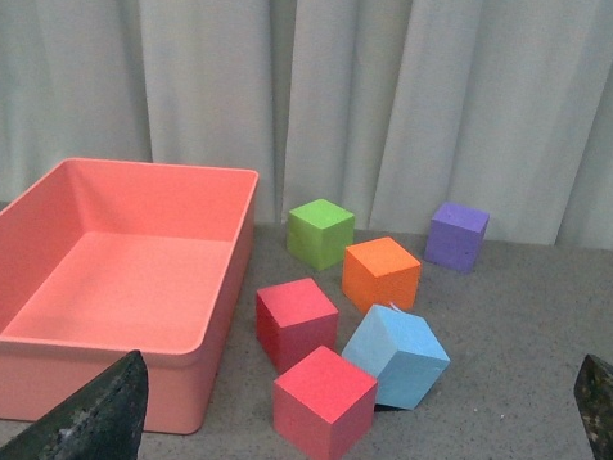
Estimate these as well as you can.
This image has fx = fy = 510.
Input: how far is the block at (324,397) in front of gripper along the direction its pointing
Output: About 212 millimeters
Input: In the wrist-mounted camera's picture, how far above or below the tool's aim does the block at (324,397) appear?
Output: 207 millimeters down
